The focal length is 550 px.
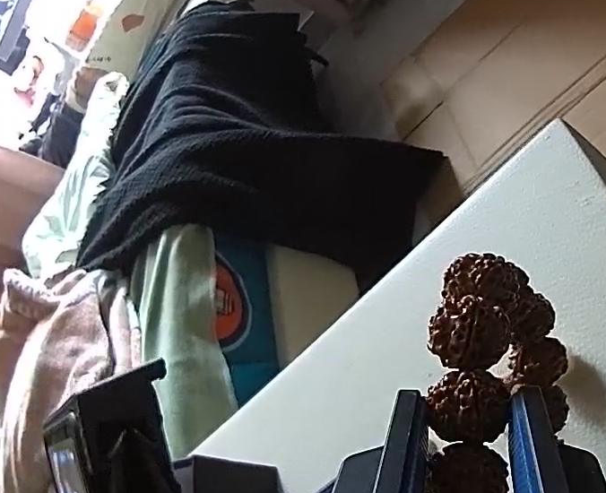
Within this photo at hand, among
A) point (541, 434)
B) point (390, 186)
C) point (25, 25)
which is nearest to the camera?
point (541, 434)

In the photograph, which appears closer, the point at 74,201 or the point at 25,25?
the point at 74,201

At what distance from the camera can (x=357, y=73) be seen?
1.403m

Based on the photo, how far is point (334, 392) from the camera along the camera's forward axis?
1.014ft

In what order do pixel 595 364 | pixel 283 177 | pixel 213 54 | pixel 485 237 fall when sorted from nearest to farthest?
1. pixel 595 364
2. pixel 485 237
3. pixel 283 177
4. pixel 213 54

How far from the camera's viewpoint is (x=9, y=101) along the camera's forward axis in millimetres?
2338

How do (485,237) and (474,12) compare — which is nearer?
(485,237)

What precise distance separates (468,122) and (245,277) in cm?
50.8

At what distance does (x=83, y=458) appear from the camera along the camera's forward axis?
136 mm

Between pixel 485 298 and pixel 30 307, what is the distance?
807 mm

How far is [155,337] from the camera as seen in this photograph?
63.8 cm

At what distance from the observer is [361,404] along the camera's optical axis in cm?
28.6

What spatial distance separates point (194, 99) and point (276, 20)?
32.7cm

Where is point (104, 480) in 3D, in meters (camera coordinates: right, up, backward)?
(-0.058, -0.060, -0.135)

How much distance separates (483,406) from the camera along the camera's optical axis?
0.361 feet

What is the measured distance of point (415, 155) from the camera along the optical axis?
0.946 meters

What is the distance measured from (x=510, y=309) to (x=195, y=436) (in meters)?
0.474

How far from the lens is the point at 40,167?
1.824 meters

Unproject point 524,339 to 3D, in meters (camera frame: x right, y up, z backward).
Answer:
(0.054, -0.023, -0.128)

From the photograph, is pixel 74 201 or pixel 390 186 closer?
pixel 390 186

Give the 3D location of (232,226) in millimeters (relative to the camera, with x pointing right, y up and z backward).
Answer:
(-101, 28, -786)

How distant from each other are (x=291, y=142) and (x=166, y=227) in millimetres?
239

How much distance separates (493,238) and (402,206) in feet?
2.413
